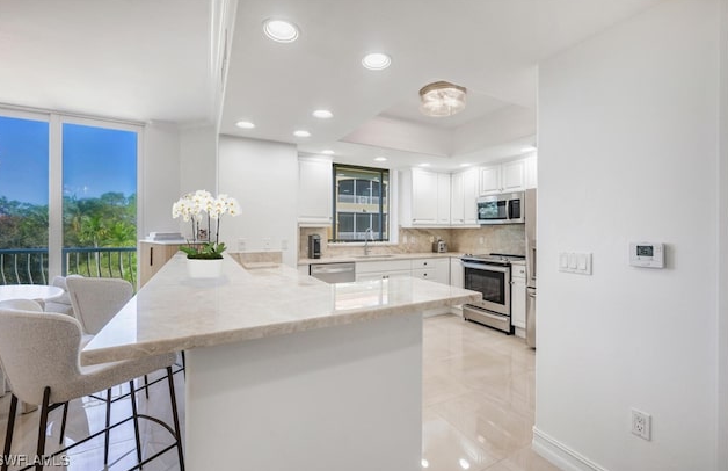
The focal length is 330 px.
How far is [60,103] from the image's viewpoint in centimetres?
350

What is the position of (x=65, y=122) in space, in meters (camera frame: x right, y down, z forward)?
(-3.42, -1.29, 3.78)

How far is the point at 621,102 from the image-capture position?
5.19 ft

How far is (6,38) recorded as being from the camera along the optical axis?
233cm

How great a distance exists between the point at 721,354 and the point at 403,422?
1231 mm

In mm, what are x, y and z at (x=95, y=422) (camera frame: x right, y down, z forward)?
(-1756, 1225, 2165)

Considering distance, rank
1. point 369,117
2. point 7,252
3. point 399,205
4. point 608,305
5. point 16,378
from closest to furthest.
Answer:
point 16,378
point 608,305
point 369,117
point 7,252
point 399,205

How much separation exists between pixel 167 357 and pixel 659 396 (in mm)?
2237

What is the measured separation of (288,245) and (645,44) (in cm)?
320

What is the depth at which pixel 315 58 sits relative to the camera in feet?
5.89

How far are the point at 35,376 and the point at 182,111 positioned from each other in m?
3.36

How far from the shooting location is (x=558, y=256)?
1.87 meters

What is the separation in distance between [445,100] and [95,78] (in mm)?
3086

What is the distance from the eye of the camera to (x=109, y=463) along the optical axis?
1.78 meters

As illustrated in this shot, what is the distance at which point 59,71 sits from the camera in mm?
2798

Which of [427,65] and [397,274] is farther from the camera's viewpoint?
[397,274]

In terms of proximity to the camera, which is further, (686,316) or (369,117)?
(369,117)

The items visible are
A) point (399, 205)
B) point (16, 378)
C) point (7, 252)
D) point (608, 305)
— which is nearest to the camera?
point (16, 378)

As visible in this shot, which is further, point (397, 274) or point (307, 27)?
point (397, 274)

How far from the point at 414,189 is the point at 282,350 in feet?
14.0

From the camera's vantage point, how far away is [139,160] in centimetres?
411

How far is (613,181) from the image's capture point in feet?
5.30

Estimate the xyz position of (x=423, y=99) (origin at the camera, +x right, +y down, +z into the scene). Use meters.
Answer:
(0.51, -1.17, 2.84)
